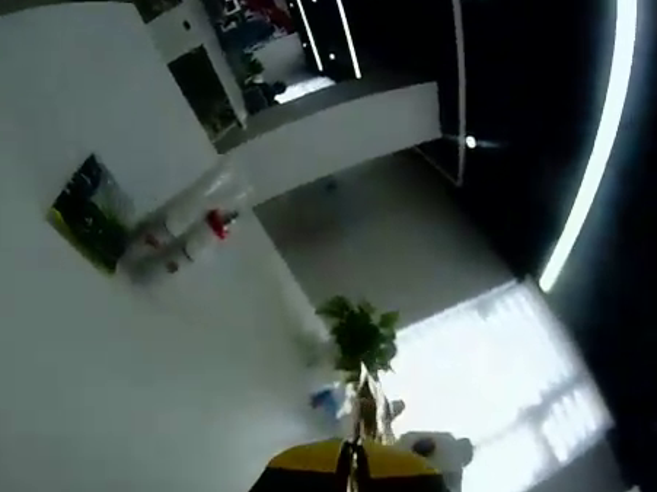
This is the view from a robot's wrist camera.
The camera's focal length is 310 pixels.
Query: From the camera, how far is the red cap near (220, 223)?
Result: about 1.3 feet
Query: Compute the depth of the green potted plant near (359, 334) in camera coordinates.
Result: about 3.6 feet
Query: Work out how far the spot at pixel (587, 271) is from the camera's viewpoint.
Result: about 6.6 feet
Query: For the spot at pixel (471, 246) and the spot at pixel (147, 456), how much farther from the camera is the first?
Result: about 8.7 feet
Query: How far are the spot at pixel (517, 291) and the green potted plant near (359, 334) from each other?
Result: about 7.1 feet
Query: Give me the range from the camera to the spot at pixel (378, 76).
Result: about 9.2 feet
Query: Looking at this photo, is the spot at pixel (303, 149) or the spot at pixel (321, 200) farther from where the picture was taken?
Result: the spot at pixel (321, 200)
